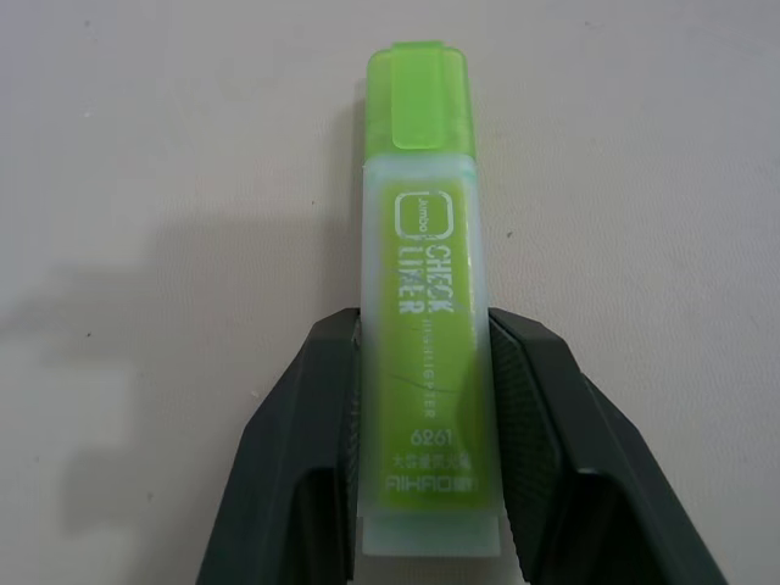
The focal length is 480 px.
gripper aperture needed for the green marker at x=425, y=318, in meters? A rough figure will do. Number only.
0.02

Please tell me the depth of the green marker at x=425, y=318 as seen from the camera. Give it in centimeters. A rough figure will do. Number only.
9

